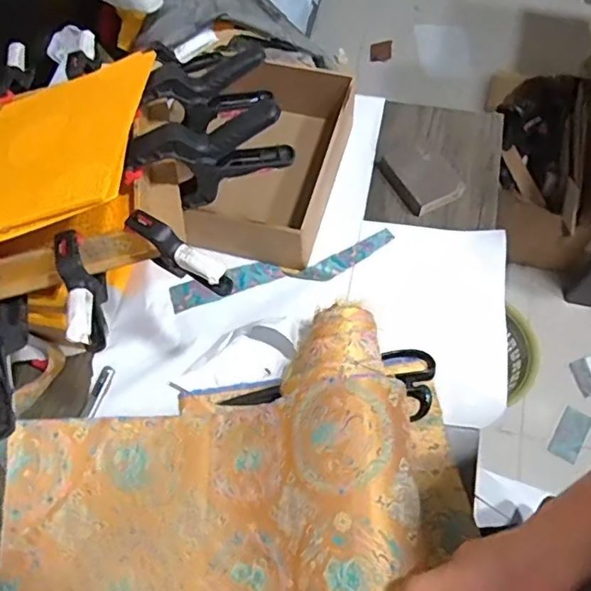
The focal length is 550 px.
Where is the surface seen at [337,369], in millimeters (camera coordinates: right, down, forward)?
(42, 74, 548)

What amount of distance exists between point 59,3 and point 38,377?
77.0 centimetres

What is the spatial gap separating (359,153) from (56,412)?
0.570m

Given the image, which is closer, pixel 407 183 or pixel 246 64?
pixel 246 64

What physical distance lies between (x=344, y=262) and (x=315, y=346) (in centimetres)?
15.3

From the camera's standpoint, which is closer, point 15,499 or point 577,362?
point 15,499

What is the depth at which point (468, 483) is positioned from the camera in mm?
591

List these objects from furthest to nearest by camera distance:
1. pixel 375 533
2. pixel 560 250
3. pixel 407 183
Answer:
pixel 560 250, pixel 407 183, pixel 375 533

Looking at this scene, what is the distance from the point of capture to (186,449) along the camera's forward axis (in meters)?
0.621

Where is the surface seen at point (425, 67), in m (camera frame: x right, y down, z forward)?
(0.391, -0.683, 1.653)

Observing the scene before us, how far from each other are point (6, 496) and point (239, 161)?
1.460 feet

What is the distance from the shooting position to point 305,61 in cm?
111.0

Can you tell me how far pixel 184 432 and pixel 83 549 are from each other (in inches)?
6.10

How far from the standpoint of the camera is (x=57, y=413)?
65.4 centimetres

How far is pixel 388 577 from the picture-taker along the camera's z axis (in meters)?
0.472

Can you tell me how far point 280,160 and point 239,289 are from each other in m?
0.195

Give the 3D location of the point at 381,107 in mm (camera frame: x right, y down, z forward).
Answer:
(126, -277, 811)

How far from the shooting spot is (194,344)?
672 mm

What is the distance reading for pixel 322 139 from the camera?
29.76 inches

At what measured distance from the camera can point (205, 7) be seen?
1019 millimetres

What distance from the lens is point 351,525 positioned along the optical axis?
49.0 cm

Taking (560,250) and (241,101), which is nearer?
(241,101)

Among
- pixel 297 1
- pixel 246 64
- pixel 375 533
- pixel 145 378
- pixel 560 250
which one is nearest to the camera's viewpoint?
pixel 375 533
